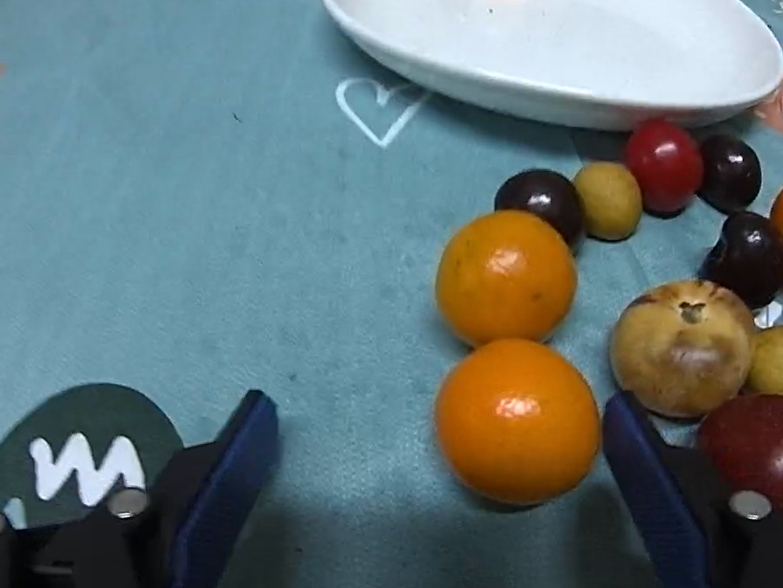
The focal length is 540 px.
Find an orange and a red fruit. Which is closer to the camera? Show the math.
Orange: pixel (513, 411), depth ≈ 10.5 cm
Red fruit: pixel (663, 159), depth ≈ 17.8 cm
Depths: 10.5 < 17.8
Closer to the camera: orange
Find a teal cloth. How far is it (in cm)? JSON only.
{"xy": [188, 199], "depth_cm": 18.3}
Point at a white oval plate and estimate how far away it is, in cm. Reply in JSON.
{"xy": [614, 37], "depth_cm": 28.0}
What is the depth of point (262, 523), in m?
0.113
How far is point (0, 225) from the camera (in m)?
0.168
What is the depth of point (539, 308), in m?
0.130
